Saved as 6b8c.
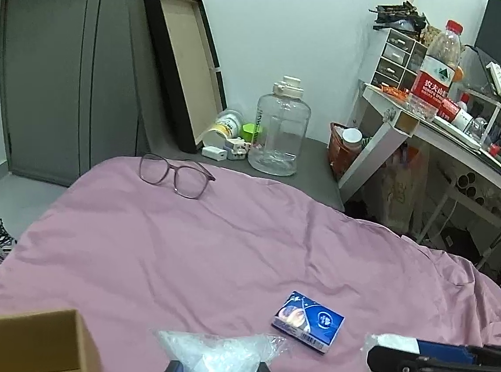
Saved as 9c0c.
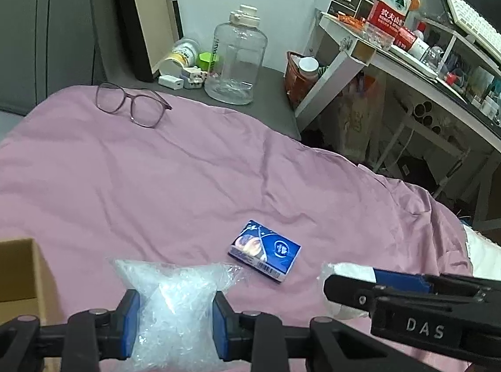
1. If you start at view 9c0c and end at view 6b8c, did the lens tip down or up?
up
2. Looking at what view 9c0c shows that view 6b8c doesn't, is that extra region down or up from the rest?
down
